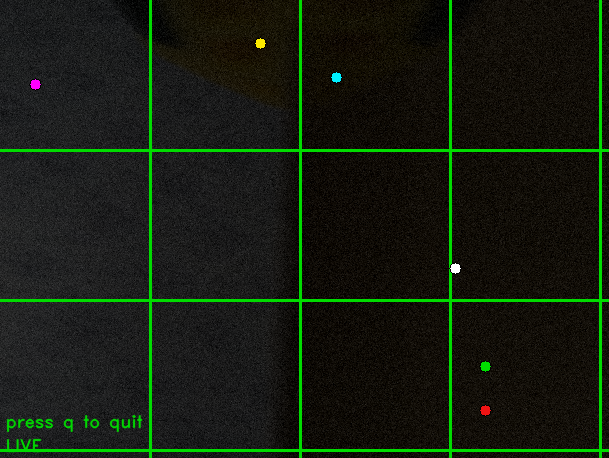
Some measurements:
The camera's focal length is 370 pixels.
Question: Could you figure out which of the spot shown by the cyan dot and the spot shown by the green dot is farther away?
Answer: Looks like the spot shown by the green dot.

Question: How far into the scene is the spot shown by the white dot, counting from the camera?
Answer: That's 13.6 cm.

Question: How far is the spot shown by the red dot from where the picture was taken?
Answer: Estimated at 12.4 cm.

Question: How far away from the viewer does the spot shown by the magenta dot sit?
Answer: Approximately 44.2 cm.

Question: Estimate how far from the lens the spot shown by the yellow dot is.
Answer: It's roughly 7.2 cm from the lens.

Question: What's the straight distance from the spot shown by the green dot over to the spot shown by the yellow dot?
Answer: The distance is about 12.3 cm.

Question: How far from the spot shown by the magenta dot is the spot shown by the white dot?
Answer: ~52.1 cm

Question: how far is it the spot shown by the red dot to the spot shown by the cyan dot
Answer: The distance is about 11.7 cm.

